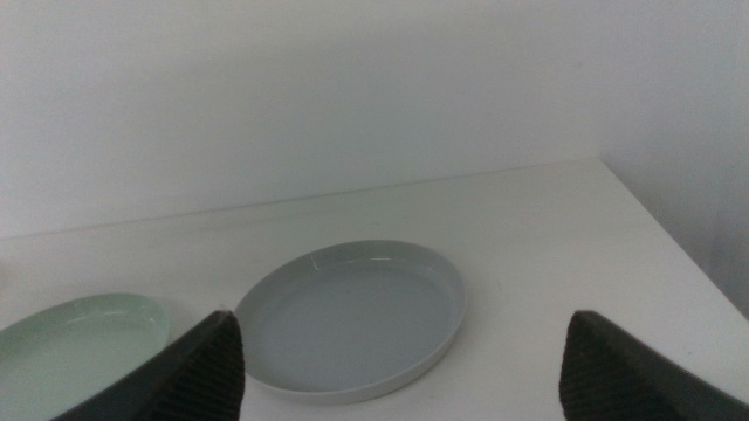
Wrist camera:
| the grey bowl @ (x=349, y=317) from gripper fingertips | 31.0 cm |
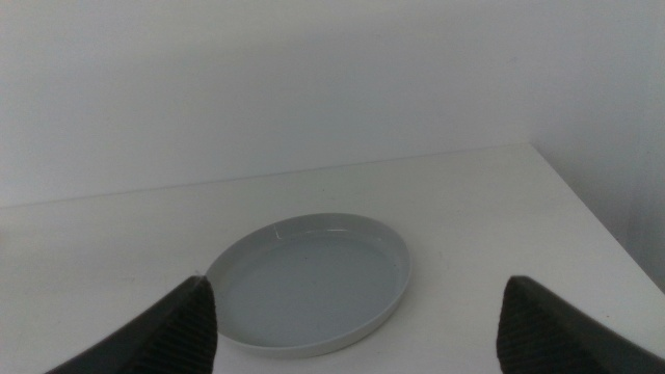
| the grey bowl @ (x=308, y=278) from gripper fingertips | 31.3 cm |
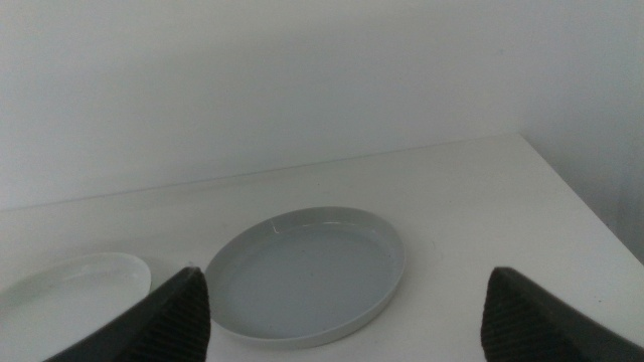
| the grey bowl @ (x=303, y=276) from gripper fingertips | 30.6 cm |
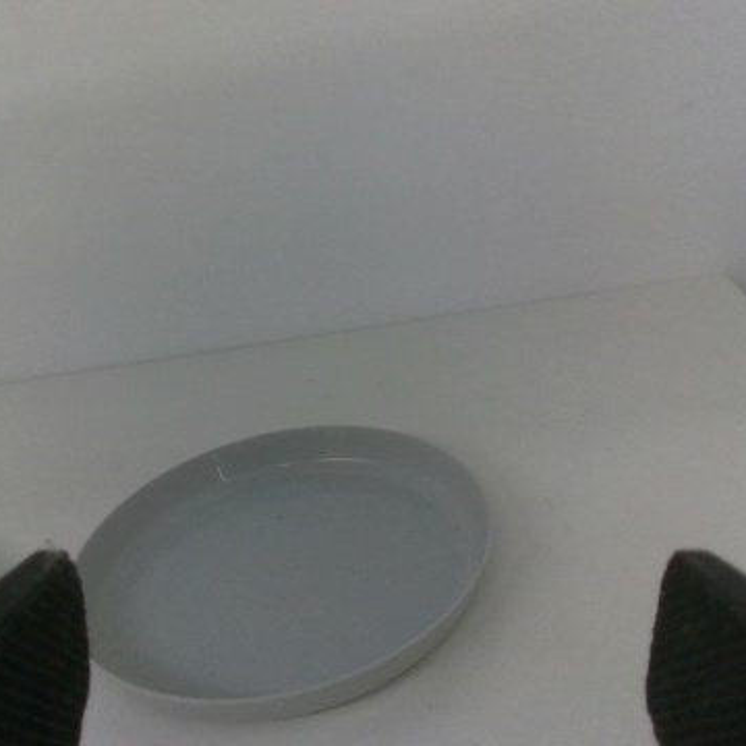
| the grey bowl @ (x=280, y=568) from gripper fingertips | 30.7 cm |
